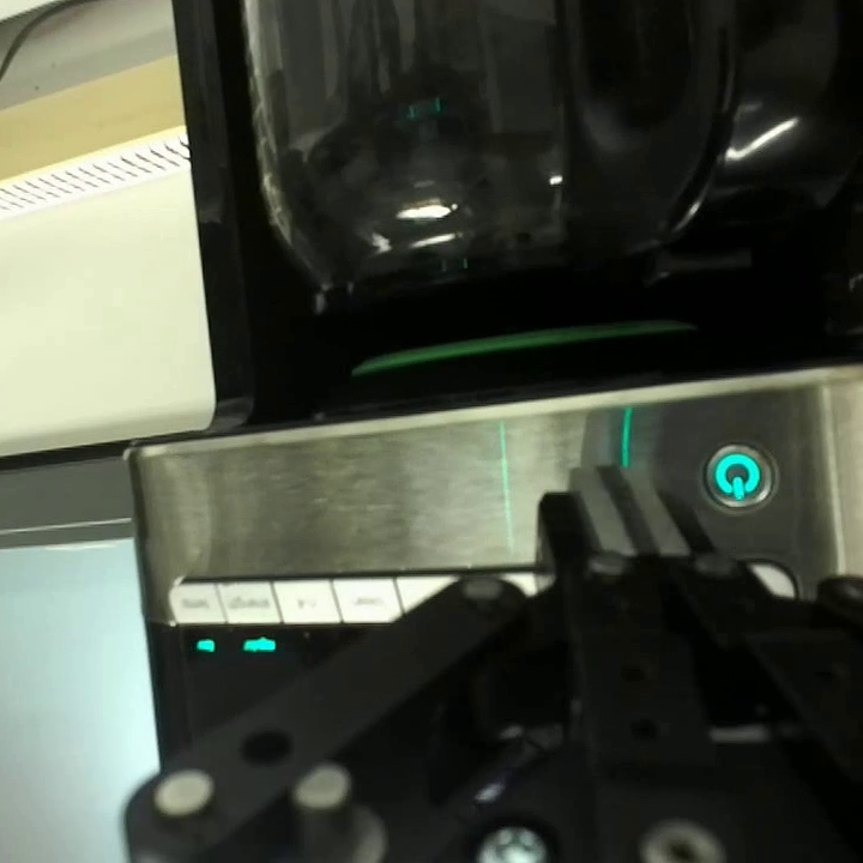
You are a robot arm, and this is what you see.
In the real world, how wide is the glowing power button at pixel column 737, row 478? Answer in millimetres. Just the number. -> 12
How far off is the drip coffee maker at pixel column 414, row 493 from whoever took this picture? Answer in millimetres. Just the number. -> 193
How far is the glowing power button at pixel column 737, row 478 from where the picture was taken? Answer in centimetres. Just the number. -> 16
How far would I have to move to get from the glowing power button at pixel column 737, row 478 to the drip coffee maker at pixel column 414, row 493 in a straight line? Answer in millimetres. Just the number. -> 68
